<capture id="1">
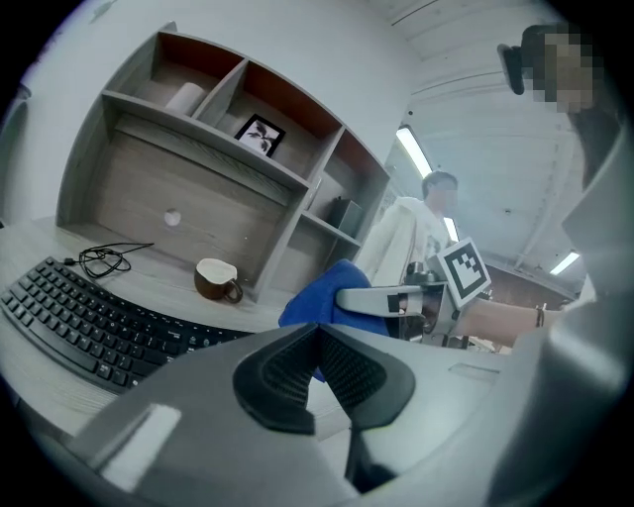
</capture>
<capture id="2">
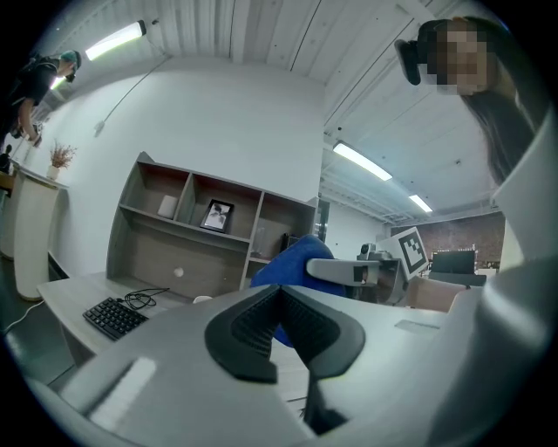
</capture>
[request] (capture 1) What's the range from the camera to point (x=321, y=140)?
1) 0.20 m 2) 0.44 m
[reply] 2
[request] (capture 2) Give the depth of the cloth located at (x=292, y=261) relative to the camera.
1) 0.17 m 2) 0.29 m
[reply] 1
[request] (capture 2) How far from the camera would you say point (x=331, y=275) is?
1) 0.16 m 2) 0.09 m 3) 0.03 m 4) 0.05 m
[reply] 1
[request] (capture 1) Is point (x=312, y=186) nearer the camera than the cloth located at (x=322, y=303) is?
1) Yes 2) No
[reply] 2
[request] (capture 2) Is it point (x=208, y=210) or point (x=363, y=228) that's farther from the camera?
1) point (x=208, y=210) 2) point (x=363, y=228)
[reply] 2
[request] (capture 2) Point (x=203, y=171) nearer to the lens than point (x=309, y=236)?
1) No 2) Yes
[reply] 1
